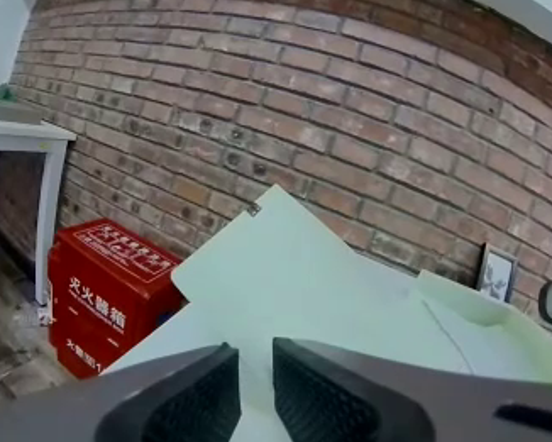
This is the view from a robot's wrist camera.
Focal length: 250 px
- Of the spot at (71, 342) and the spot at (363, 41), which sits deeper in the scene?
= spot at (71, 342)
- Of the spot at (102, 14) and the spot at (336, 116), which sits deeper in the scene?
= spot at (102, 14)
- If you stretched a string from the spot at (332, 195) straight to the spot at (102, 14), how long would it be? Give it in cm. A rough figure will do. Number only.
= 104
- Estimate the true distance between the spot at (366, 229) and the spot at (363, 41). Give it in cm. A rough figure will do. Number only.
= 45
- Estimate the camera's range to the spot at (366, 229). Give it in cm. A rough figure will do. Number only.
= 59
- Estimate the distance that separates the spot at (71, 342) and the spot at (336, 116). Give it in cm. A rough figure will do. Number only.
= 99
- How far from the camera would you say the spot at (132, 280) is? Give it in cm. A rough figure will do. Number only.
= 52
